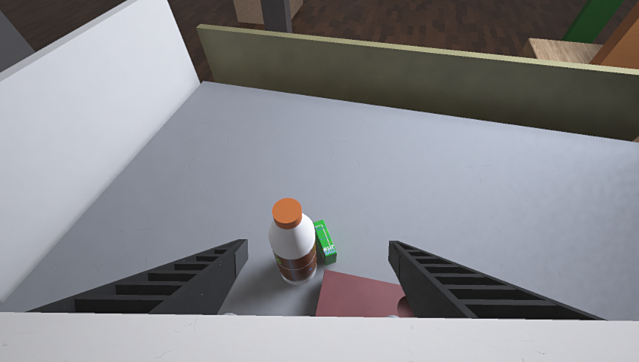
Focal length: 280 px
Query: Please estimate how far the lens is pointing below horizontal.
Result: ~52 deg.
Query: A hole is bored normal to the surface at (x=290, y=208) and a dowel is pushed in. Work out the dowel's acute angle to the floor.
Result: ~90 deg.
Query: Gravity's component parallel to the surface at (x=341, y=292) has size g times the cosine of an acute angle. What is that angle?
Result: ~90 deg.
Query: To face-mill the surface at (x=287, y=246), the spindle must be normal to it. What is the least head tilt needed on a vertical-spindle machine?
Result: ~66 deg.
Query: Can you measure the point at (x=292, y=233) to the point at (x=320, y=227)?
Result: ~5 inches.
